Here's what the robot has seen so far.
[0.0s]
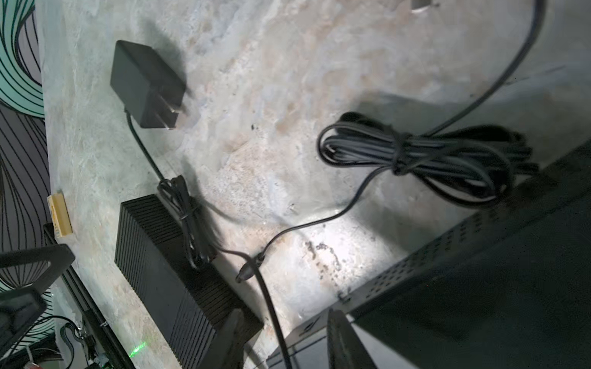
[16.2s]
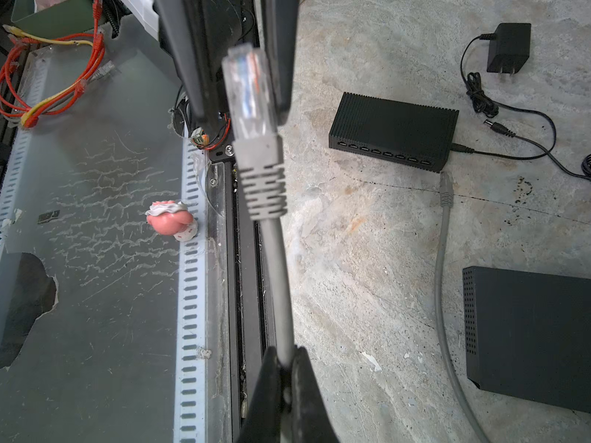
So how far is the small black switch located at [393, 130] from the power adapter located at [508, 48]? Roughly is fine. About 17 centimetres.
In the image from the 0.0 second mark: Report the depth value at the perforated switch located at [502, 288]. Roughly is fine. 7 centimetres, roughly.
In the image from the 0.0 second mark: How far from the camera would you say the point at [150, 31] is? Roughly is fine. Approximately 19 centimetres.
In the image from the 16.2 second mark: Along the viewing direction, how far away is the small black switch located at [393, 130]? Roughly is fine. 31 centimetres.
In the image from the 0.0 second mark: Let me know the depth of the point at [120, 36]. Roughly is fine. About 21 centimetres from the camera.
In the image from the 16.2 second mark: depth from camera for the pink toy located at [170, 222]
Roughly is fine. I'd estimate 29 centimetres.
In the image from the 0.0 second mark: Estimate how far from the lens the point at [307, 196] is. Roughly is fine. Looks like 13 centimetres.
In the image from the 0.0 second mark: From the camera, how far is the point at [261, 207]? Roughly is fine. The depth is 15 centimetres.
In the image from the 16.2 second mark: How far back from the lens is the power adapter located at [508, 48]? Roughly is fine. Depth: 31 centimetres.
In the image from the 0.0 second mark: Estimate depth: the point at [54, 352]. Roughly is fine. That's 57 centimetres.
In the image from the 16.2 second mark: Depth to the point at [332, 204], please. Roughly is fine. 32 centimetres.
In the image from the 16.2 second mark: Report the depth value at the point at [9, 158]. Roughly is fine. It's roughly 46 centimetres from the lens.
